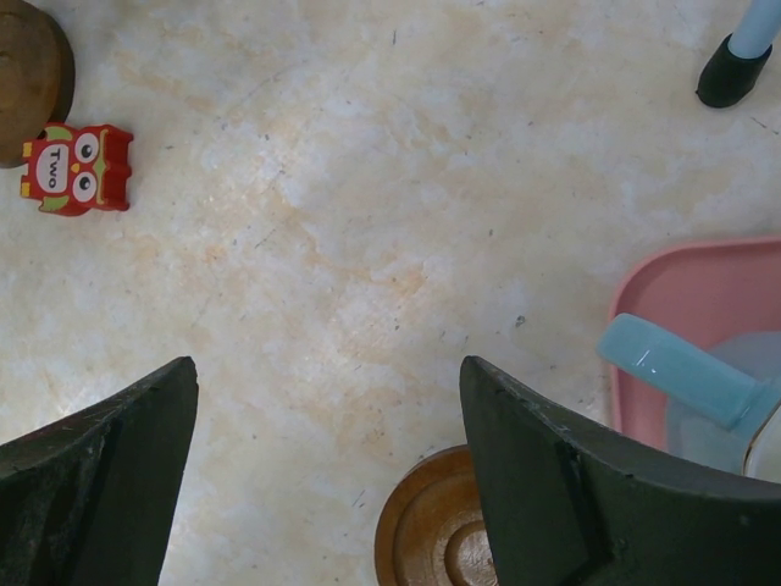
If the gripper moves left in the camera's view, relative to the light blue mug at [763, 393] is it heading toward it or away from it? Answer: away from it
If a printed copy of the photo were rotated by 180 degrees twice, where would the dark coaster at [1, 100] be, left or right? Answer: left
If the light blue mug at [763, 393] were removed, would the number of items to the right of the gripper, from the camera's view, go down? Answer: yes
